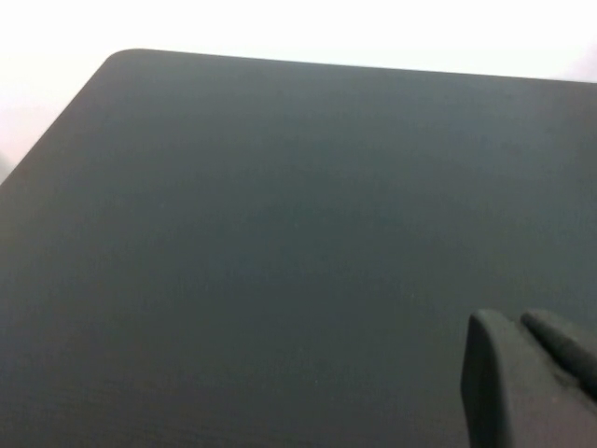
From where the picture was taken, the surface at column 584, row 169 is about 0.411 m away.
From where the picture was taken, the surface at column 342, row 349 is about 0.295 m away.
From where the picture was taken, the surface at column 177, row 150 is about 0.454 m away.
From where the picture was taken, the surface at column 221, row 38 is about 0.592 m away.
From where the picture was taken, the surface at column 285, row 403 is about 0.273 m away.
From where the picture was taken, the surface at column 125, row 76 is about 0.561 m away.
